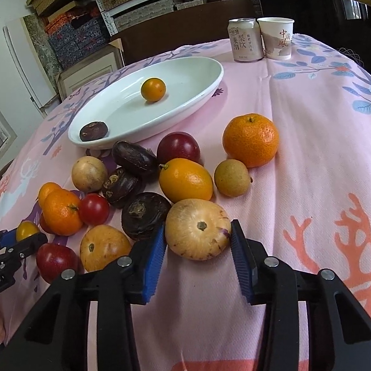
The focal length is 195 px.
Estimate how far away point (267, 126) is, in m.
0.142
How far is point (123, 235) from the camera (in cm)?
12.9
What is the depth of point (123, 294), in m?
0.057
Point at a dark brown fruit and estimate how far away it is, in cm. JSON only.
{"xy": [144, 215], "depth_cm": 13.3}
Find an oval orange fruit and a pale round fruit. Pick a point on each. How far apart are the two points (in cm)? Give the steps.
Oval orange fruit: pixel (186, 179), depth: about 13.2 cm
Pale round fruit: pixel (198, 229), depth: about 10.6 cm
Difference across the image: about 2.9 cm
Depth difference = 13.2 - 10.6 = 2.6 cm
Straight-line distance = sqrt(difference across the image^2 + depth difference^2) = sqrt(2.9^2 + 2.6^2) = 3.9 cm
